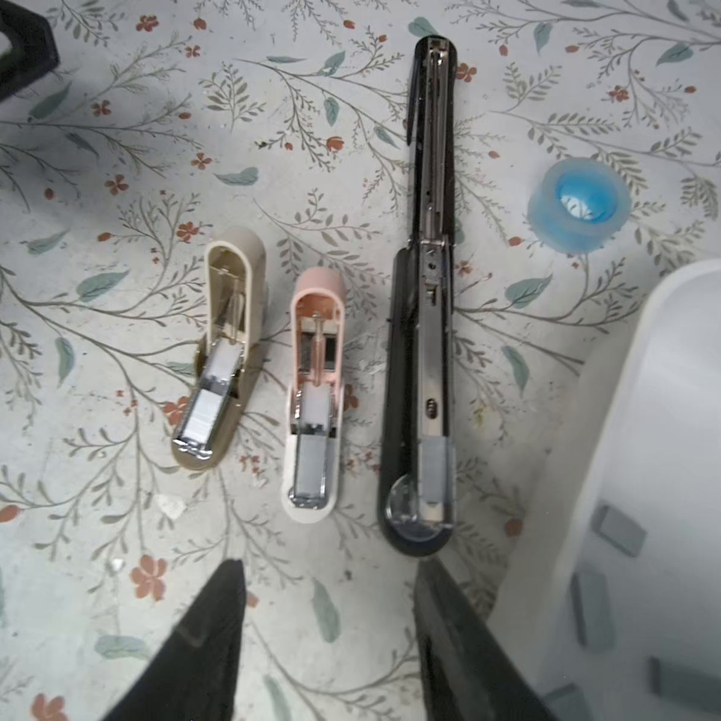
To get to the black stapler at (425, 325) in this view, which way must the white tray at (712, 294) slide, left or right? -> Left.
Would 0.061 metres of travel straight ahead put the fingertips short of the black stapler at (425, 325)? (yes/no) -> Yes.
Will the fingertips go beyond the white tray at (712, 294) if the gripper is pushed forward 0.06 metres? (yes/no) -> No.
